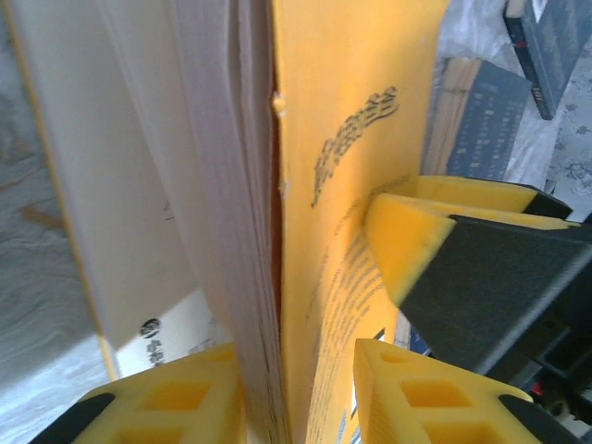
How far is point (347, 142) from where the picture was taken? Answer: 4.5 inches
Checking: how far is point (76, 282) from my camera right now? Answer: 3.5 inches
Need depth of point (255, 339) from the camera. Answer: 3.0 inches
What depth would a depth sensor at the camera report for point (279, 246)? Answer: 3.1 inches
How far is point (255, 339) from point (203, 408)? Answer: 0.8 inches
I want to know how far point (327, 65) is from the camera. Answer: 3.6 inches
